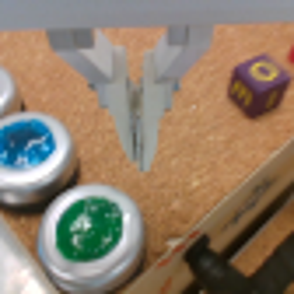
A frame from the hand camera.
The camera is ten inches above the table.
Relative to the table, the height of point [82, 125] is zero inches.
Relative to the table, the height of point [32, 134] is two inches.
